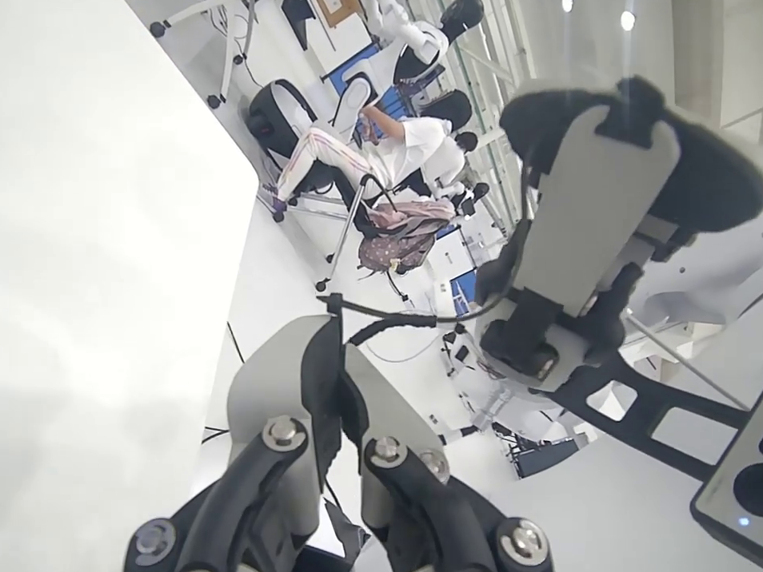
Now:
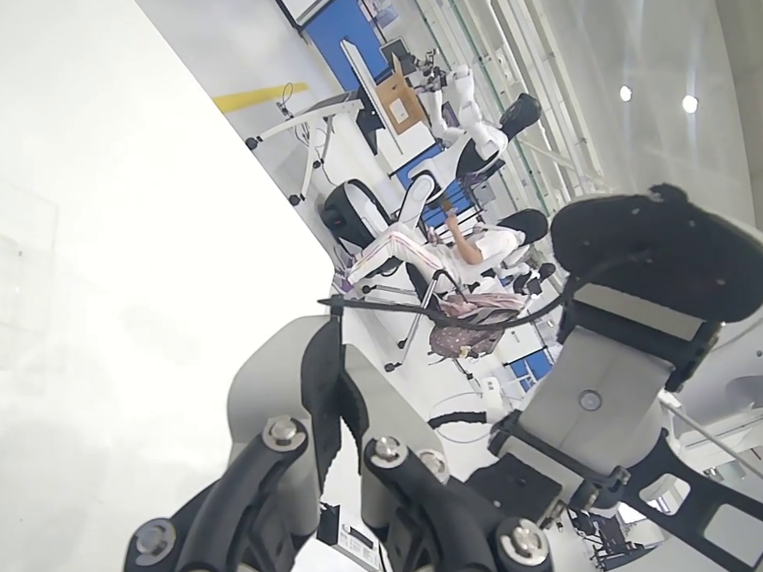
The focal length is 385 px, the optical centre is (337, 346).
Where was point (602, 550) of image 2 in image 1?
[516, 447]
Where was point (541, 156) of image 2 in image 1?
[481, 66]
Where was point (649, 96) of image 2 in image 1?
[589, 8]
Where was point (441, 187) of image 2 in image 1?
[377, 93]
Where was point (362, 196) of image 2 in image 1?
[292, 101]
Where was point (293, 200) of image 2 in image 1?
[212, 102]
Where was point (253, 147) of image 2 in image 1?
[160, 35]
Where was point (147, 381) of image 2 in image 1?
[24, 314]
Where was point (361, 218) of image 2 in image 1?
[290, 126]
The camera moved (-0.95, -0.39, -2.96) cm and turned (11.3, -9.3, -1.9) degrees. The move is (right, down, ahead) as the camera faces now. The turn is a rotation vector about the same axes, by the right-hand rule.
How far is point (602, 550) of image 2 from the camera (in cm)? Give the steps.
Same point in image 1: (516, 447)
Lens distortion: too large to triangulate
Estimated depth ≈ 417.2 cm
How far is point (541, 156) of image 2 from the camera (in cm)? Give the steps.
Same point in image 1: (481, 66)
Lens distortion: too large to triangulate
Estimated depth ≈ 534.4 cm
